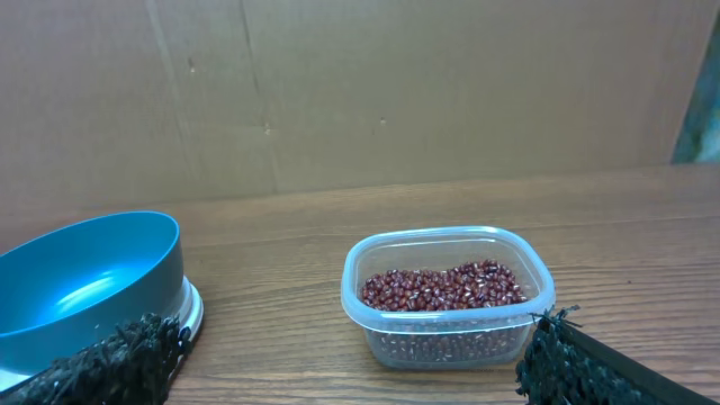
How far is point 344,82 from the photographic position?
22.15 inches

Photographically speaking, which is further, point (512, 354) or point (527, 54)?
point (527, 54)

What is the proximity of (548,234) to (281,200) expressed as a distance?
404mm

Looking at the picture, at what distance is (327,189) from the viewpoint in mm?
639

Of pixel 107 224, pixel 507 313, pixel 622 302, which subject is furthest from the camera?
pixel 107 224

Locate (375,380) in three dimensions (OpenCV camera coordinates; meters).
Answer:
(0.014, 0.142, 0.287)

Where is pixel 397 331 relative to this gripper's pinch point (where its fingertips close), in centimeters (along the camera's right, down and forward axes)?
(2.8, 5.5, 15.5)

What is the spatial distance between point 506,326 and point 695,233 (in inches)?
13.37

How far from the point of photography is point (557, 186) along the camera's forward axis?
56.1cm

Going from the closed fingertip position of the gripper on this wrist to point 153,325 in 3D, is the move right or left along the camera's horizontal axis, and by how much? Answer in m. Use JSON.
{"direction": "left", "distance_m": 0.047}

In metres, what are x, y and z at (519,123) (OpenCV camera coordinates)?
(0.257, -0.123, 0.578)

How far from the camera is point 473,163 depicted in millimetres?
610

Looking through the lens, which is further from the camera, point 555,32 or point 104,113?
point 104,113

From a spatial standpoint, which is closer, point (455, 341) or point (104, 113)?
point (455, 341)

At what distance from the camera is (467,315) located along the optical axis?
24.4cm

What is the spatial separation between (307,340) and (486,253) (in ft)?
0.60

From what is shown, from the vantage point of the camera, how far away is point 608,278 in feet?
1.19

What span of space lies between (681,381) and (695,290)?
0.12m

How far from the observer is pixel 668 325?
30.4 centimetres

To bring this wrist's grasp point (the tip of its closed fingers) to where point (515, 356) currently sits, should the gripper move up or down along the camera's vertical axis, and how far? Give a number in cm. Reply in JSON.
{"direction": "down", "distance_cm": 8.5}

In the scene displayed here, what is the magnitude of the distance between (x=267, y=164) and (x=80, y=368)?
581 millimetres

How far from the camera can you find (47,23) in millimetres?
540

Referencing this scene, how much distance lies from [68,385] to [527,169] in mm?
649

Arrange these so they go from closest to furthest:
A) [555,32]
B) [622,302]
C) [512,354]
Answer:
[512,354] → [622,302] → [555,32]

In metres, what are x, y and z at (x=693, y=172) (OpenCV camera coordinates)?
(0.515, -0.043, 0.554)

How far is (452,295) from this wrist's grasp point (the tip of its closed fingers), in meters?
0.23

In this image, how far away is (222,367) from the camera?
1.030ft
